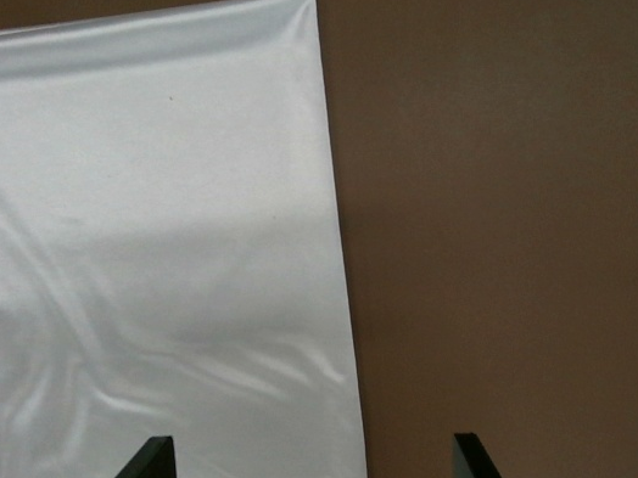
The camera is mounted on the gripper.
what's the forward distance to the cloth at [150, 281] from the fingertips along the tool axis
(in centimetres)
33.2 cm or so.
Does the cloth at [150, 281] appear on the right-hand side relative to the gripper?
no
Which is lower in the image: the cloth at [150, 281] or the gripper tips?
The gripper tips are lower in the image.
